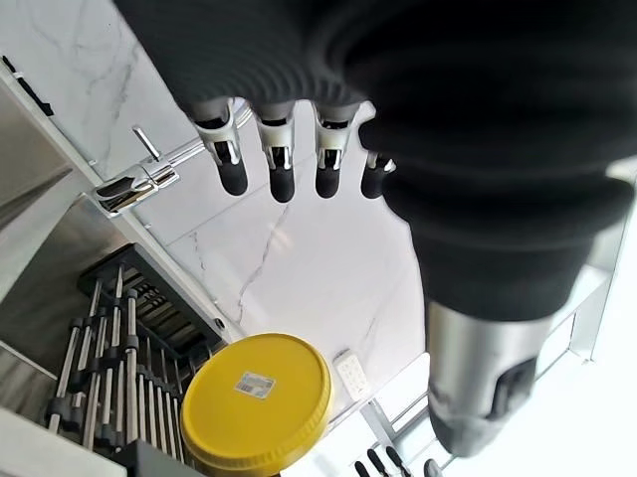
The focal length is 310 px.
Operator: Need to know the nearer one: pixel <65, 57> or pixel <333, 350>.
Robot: Pixel <65, 57>, by the look of it.
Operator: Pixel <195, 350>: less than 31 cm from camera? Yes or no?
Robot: No.
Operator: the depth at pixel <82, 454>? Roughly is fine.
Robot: 14 cm from the camera.
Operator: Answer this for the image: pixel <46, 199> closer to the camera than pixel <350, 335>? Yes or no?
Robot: Yes.
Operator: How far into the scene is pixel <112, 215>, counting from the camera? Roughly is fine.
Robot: 41 cm, roughly.
